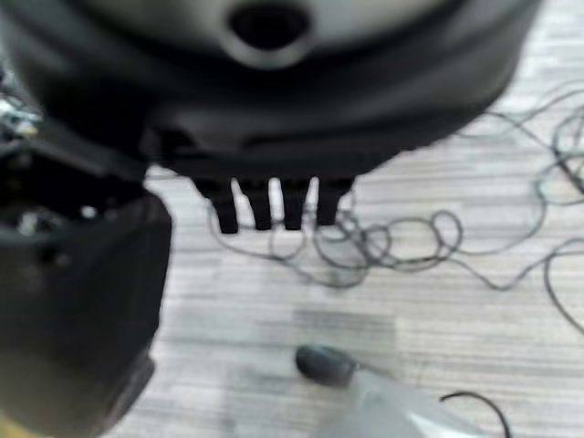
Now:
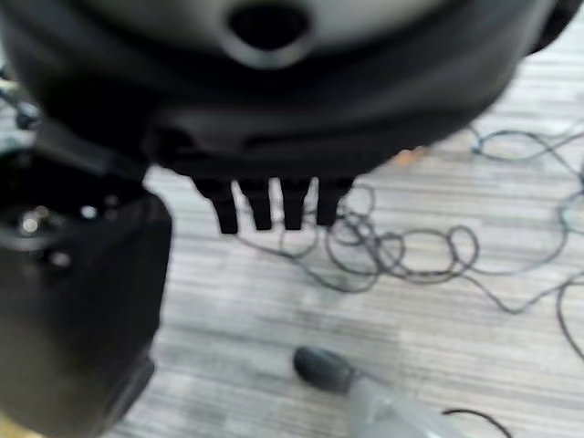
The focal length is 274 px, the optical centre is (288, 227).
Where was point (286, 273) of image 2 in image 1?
[278, 275]
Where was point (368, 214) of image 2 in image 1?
[351, 209]
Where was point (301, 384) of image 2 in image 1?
[305, 382]
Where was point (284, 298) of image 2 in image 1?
[279, 300]
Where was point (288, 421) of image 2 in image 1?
[296, 420]
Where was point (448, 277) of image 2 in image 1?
[436, 262]
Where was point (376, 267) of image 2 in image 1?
[365, 260]
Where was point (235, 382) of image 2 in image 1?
[240, 388]
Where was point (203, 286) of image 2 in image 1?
[199, 298]
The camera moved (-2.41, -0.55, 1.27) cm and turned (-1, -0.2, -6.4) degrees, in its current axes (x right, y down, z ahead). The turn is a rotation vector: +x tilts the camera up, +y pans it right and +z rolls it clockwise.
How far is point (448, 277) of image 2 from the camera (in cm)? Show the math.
Same point in image 1: (436, 262)
Lens distortion: small
With the camera's turn undone = (436, 262) rotated by (1, 0.2, 6.4) degrees = (432, 274)
Disparity in x = 432 - 448 = -16 px
Pixels from centre = 432 - 288 = 144 px
Depth = (focal length * move right - pixels from centre * move ahead) / disparity = (274 * (-2.41) - 144 * 1.27) / (-16) = (-660.34 - 182.88) / (-16) = -843.22 / (-16) = 52.7 cm
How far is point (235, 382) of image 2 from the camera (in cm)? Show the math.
Same point in image 1: (240, 388)
Lens distortion: small
With the camera's turn undone = (240, 388) rotated by (1, 0.2, 6.4) degrees = (224, 375)
Disparity in x = 224 - 235 = -11 px
Pixels from centre = 224 - 288 = -64 px
Depth = (focal length * move right - pixels from centre * move ahead) / disparity = (274 * (-2.41) - (-64) * 1.27) / (-11) = (-660.34 - (-81.28)) / (-11) = -579.06 / (-11) = 52.6 cm
